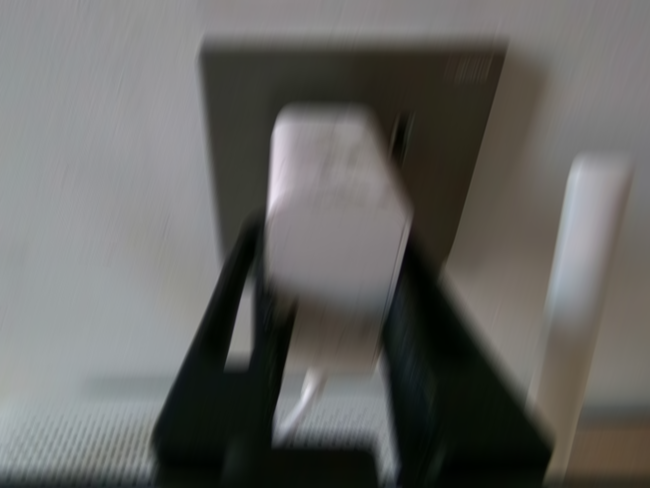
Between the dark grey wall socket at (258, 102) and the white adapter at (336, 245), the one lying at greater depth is the dark grey wall socket.
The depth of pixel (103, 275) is 17.0 cm.
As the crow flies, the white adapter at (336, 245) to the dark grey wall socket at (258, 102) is 5.8 cm.
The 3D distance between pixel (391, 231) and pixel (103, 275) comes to 12.9 cm.
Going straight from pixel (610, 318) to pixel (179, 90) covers 21.3 cm.
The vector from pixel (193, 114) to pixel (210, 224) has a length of 4.1 cm.
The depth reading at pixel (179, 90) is 13.4 cm.
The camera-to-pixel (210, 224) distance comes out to 16.1 cm.
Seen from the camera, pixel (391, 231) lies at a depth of 9.4 cm.
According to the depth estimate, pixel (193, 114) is 13.8 cm from the camera.
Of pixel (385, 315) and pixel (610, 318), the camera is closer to pixel (385, 315).
